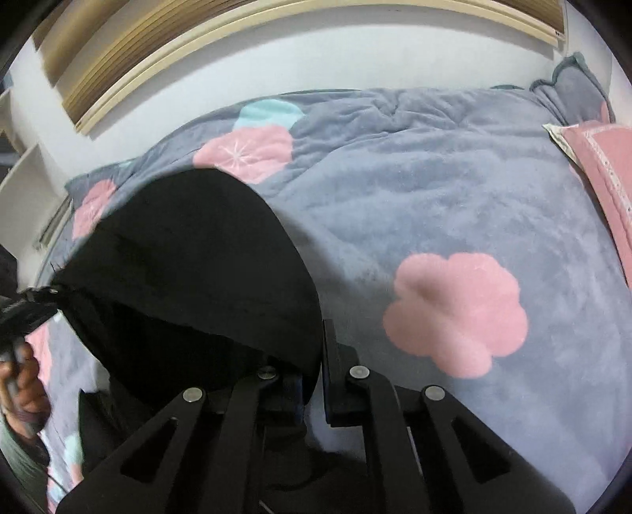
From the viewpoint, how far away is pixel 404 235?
255 mm

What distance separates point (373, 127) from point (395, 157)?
0.09m

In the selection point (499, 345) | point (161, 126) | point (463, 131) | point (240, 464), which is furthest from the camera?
point (161, 126)

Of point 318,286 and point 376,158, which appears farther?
point 376,158

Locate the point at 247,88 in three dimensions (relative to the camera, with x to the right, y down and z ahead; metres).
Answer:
(-0.155, -0.400, 0.437)

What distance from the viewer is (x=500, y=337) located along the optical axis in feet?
0.56

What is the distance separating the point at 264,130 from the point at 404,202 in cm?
30.7

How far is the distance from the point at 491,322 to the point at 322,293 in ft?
0.57

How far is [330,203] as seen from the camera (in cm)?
30.1

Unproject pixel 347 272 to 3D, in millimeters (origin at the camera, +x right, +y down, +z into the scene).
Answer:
(34, 10, 248)

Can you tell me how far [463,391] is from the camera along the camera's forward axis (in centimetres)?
16.0

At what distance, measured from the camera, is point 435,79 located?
1.248 feet

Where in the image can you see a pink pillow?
[604,166]

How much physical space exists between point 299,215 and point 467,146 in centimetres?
28.3

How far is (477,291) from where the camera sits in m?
0.20

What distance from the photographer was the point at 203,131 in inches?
18.17

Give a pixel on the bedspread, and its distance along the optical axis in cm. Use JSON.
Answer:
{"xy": [435, 190], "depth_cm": 27.3}

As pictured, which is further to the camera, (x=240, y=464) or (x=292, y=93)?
(x=292, y=93)

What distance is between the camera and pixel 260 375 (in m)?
0.08

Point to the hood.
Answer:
(190,269)
